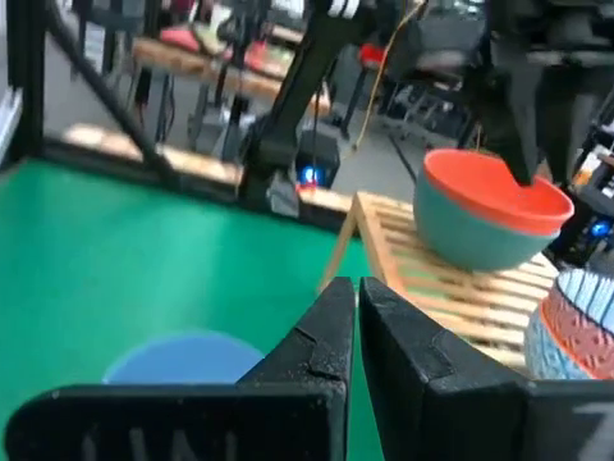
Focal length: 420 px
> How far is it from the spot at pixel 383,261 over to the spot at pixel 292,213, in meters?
0.384
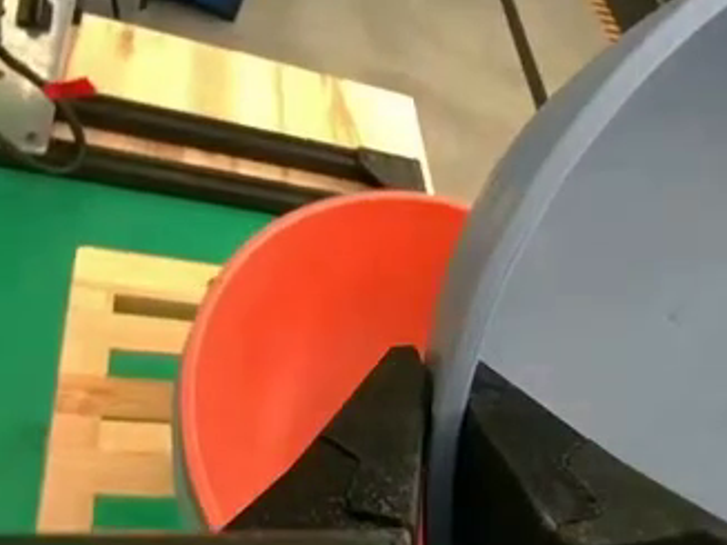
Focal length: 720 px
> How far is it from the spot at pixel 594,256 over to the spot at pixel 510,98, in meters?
2.412
